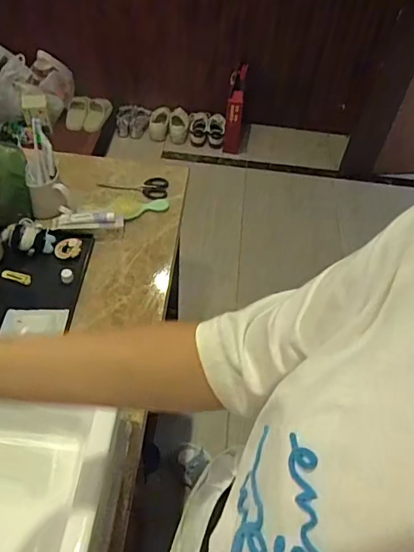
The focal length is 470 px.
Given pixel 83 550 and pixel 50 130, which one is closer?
pixel 83 550

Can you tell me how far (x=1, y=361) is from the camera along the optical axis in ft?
1.06

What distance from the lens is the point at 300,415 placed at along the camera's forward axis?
26.0 centimetres

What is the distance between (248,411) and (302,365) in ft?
0.32

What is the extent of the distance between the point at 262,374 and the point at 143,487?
863 millimetres

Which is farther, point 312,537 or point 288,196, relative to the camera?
point 288,196

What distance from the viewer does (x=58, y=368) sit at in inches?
13.37

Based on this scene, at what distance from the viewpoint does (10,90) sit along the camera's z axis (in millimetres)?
1959

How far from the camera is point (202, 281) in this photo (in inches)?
73.36

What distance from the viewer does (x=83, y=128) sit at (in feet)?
6.54

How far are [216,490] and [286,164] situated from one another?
172.6cm

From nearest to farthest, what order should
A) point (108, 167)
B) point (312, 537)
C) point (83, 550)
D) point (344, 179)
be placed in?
point (312, 537), point (83, 550), point (108, 167), point (344, 179)

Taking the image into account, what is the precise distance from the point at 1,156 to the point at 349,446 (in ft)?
2.60

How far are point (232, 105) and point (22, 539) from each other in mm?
1724

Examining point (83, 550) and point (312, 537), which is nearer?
point (312, 537)

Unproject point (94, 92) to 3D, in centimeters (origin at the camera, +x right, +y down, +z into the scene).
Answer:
(-61.2, -99.6, 251.2)

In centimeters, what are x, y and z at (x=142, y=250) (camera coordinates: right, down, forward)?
(-12.4, -4.9, 90.4)

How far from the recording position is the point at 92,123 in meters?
1.99

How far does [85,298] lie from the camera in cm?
82.3

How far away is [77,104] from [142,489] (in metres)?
1.68

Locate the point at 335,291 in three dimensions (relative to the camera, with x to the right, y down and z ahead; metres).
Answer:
(0.076, 0.009, 0.278)

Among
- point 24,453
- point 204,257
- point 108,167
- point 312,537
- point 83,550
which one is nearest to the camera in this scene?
point 312,537

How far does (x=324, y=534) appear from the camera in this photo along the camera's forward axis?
0.704ft
